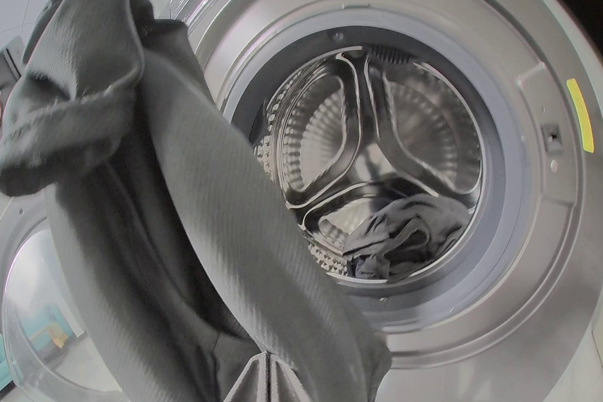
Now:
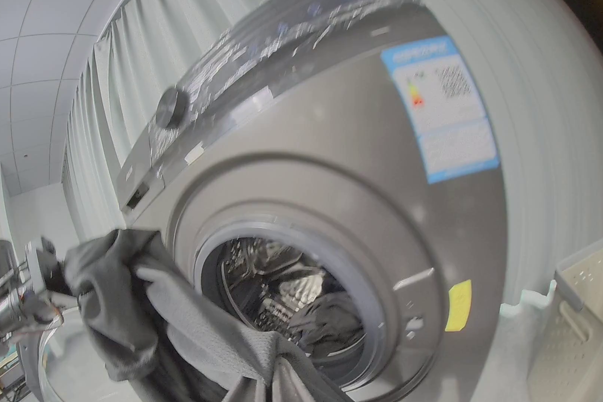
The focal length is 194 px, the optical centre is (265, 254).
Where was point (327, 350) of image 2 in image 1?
[407, 271]
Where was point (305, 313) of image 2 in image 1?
[365, 231]
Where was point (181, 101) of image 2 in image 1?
out of view
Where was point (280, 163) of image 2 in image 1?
out of view
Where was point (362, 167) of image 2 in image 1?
out of view
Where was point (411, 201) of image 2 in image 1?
out of view
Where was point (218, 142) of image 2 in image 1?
out of view
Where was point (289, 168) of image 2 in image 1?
out of view
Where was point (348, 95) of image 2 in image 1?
out of view
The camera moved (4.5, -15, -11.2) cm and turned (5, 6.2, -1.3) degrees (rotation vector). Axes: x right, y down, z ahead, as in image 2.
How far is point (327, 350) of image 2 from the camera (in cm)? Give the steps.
Match in image 1: (407, 271)
Lens distortion: too large to triangulate
Estimated depth ≈ 35.0 cm
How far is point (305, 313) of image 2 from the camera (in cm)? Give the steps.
Match in image 1: (365, 231)
Lens distortion: too large to triangulate
Estimated depth ≈ 44.4 cm
